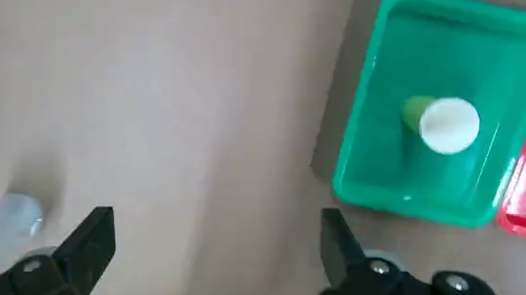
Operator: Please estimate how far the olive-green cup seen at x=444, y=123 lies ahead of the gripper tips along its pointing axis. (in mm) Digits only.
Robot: 301
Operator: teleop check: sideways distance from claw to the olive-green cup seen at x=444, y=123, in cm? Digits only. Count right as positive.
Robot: 27.0
